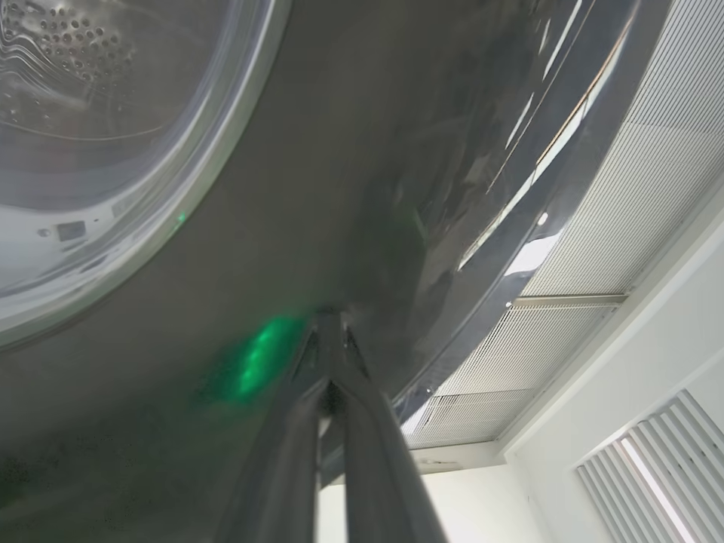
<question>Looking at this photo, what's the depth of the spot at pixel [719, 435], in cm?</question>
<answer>156.6 cm</answer>
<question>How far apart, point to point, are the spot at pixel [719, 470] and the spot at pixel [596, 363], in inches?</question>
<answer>25.7 in</answer>
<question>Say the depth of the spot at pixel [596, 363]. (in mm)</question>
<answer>2091 mm</answer>
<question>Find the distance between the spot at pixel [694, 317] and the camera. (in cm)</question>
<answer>171.4 cm</answer>
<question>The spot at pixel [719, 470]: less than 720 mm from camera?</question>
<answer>no</answer>
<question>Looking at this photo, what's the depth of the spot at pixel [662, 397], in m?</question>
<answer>1.781 m</answer>
